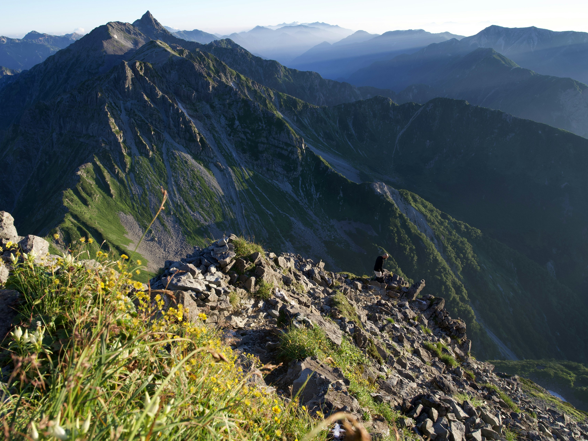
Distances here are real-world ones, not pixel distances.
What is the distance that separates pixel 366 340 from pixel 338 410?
22.8 feet

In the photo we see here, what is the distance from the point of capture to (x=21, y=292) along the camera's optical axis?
5.00 meters

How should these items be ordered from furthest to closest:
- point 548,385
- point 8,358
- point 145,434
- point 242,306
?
point 548,385, point 242,306, point 8,358, point 145,434

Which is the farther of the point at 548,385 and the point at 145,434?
the point at 548,385

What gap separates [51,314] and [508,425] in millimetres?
18573

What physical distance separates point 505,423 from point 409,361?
472 cm

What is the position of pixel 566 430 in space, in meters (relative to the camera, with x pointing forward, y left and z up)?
(18.05, -15.90, -12.35)

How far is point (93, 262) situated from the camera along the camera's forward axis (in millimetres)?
5787

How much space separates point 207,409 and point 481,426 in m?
12.3

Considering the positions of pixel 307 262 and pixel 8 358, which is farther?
pixel 307 262

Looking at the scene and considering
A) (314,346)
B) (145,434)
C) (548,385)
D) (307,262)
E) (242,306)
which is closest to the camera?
(145,434)

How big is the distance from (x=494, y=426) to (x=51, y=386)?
1569 centimetres

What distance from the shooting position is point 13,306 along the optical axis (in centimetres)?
477

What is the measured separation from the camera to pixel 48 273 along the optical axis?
194 inches

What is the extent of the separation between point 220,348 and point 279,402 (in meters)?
1.54

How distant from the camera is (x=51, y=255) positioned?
9256mm

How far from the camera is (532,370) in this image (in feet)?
225

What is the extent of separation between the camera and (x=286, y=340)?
29.6 feet

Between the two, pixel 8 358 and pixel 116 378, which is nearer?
pixel 116 378

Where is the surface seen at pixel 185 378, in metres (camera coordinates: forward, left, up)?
(3.61, 1.33, -1.95)

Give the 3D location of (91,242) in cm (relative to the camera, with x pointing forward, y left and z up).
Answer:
(512, 356, -40)

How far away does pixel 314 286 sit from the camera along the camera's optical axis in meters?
18.7

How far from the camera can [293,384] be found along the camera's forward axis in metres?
7.36
